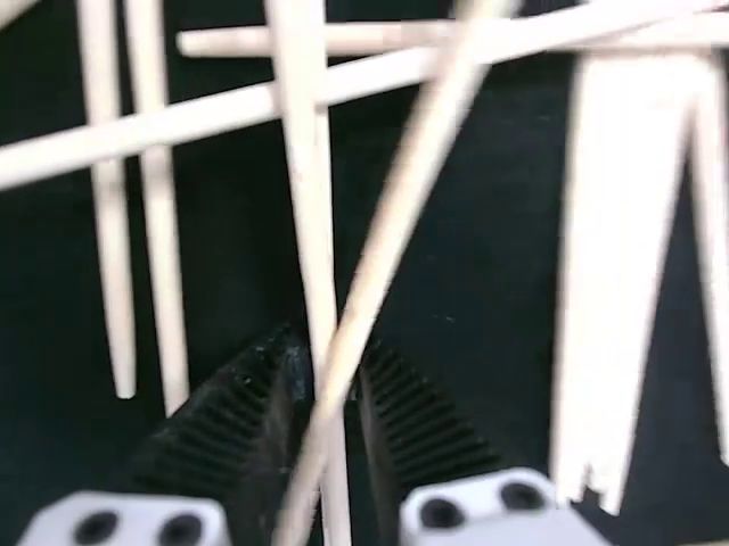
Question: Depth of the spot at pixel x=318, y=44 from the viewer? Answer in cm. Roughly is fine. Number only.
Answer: 10

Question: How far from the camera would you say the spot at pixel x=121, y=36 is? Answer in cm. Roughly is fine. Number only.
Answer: 11

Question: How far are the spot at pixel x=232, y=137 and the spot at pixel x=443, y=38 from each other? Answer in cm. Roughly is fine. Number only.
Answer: 5

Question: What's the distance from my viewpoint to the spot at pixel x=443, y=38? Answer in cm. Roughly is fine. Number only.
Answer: 10

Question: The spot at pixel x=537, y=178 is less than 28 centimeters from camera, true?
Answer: Yep

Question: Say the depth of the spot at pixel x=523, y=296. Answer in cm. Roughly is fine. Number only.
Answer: 13

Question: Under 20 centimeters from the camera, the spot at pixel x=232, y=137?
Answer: Yep

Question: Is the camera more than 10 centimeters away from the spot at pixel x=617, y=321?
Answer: Yep

